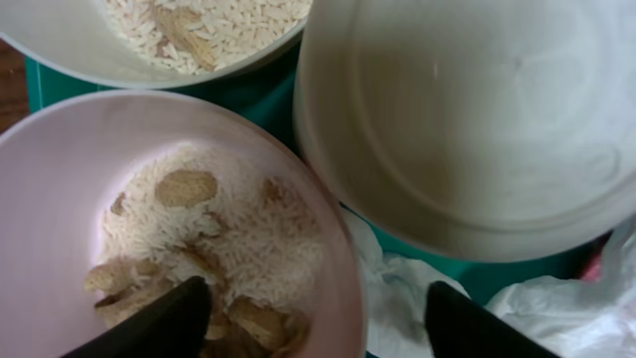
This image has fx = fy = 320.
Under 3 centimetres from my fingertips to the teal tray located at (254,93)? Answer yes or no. No
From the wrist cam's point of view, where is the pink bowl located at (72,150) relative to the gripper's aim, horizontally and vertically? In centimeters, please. Left 7.7 centimetres and up 3.6 centimetres
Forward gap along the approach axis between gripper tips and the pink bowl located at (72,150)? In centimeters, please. Approx. 2.3 centimetres
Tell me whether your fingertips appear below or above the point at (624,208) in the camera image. Below
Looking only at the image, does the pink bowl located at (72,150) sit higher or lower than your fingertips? Higher
